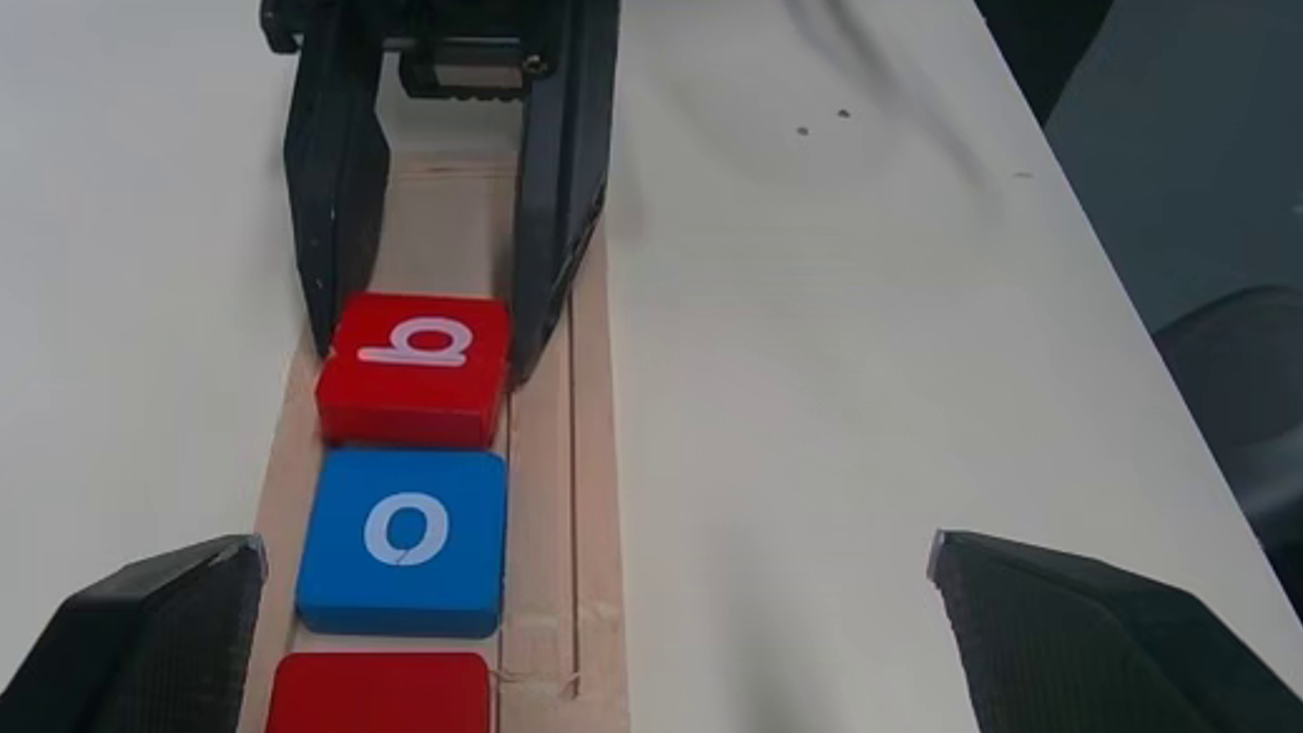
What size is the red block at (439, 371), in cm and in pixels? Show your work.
Real size: about 3.2 cm
Edges: (323, 365), (506, 376)
Size in pixels = sqrt((506 - 323)^2 + (376 - 365)^2) = 183 px
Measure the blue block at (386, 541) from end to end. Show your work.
Real size: about 3.1 cm
Edges: (306, 539), (502, 546)
Size in pixels = sqrt((502 - 306)^2 + (546 - 539)^2) = 196 px
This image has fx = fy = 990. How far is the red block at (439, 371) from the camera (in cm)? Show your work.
Distance from the camera = focal length * real size / size in pixels = 990 * 3.2 / 183 = 17.3 cm
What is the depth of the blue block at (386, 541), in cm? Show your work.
Distance from the camera = focal length * real size / size in pixels = 990 * 3.1 / 196 = 15.7 cm
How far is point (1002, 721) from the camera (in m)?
0.091
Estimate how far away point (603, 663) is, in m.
0.149
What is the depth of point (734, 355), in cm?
19.3
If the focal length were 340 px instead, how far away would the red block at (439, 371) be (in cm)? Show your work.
Distance from the camera = focal length * real size / size in pixels = 340 * 3.2 / 183 = 5.9 cm
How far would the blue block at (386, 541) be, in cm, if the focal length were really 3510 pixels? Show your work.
Distance from the camera = focal length * real size / size in pixels = 3510 * 3.1 / 196 = 55.5 cm
